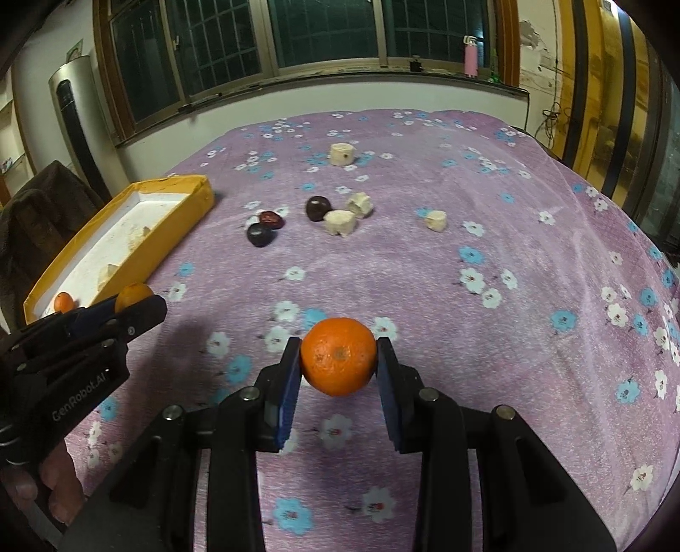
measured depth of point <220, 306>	19 centimeters.
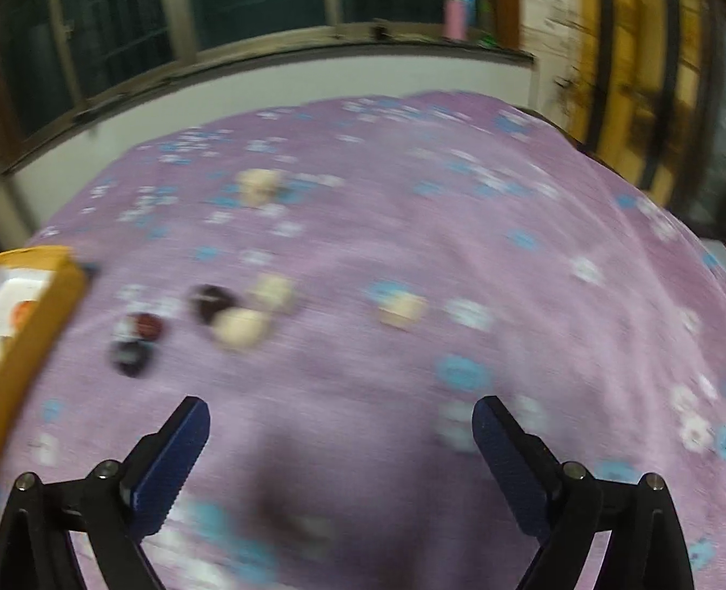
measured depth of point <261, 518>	11 centimeters.
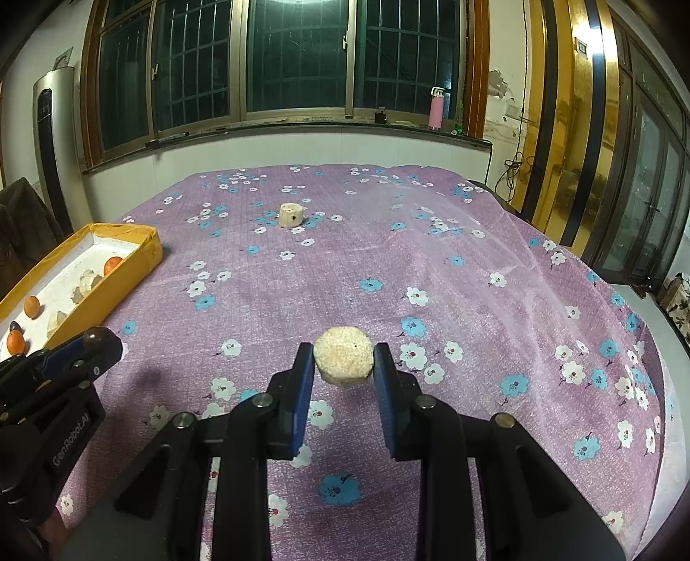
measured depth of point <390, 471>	12 centimeters.
